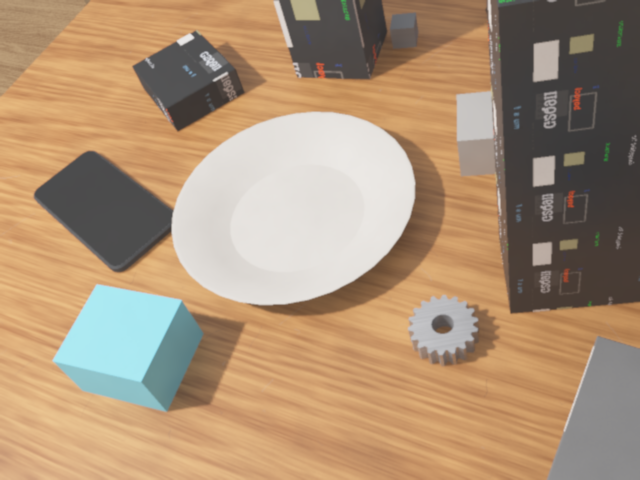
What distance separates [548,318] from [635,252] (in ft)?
0.246

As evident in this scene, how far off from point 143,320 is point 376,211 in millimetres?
188

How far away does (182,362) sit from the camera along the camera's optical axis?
52.1 centimetres

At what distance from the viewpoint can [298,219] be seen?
585 millimetres

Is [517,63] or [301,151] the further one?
[301,151]

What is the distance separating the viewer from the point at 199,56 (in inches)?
27.54

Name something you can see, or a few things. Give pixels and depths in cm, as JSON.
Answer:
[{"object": "phone", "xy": [105, 210], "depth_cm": 63.2}]

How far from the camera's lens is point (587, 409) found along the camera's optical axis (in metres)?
0.357

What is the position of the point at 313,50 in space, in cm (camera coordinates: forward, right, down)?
(66.4, -0.6, -16.7)

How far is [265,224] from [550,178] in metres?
0.256

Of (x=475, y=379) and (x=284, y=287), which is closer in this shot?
(x=475, y=379)

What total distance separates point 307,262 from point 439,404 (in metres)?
0.148

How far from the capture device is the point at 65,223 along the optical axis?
63.3 centimetres

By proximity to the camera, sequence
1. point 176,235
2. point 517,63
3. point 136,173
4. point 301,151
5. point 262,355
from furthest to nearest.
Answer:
point 136,173
point 301,151
point 176,235
point 262,355
point 517,63

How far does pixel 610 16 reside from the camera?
31.5 cm

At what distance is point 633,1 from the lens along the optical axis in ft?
1.013

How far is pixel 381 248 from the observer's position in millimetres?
528

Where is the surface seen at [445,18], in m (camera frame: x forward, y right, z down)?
(0.703, 0.117, -0.207)
